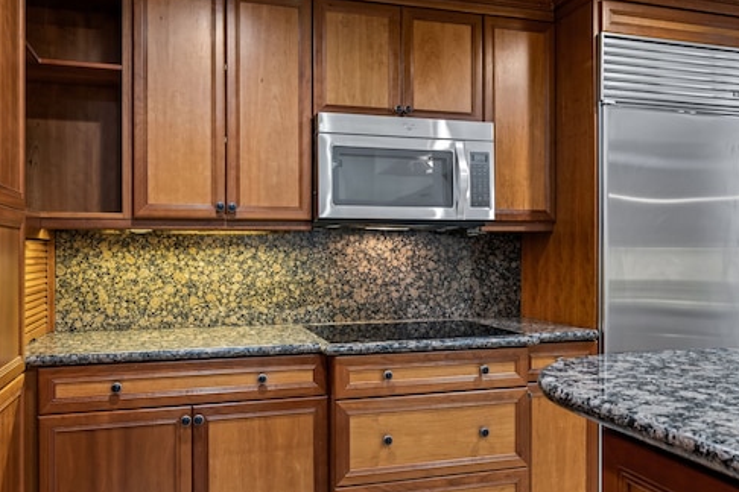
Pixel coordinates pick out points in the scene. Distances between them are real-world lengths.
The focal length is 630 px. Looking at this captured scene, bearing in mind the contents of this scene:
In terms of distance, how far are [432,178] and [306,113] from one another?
0.58 metres

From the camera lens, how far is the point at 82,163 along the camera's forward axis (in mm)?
2577

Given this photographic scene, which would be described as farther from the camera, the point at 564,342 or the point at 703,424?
the point at 564,342

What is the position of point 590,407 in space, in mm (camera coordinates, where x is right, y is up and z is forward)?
(360, -264, 1023)

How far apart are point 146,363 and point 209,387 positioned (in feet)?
0.73

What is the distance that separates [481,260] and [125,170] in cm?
166

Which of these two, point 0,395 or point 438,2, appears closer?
point 0,395

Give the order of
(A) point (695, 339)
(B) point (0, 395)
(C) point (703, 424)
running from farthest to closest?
(A) point (695, 339), (B) point (0, 395), (C) point (703, 424)

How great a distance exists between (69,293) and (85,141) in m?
0.63

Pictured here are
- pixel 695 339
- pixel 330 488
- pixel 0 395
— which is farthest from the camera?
pixel 695 339

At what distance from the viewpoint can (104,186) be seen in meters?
2.59

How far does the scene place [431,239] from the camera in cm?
302

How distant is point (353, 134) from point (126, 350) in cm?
116

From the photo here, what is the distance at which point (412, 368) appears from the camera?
2.31 meters

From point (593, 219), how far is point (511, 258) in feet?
1.95

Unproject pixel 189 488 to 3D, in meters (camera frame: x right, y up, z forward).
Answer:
(-0.61, -0.83, 2.13)

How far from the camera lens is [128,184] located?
236 cm

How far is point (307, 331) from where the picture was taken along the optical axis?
2580 millimetres

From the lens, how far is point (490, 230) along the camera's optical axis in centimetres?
278

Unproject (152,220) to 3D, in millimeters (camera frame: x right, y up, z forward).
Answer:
(-821, 95, 2388)

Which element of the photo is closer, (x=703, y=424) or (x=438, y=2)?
(x=703, y=424)

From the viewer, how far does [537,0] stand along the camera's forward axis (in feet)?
9.26

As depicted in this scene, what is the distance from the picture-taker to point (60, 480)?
2.02 m
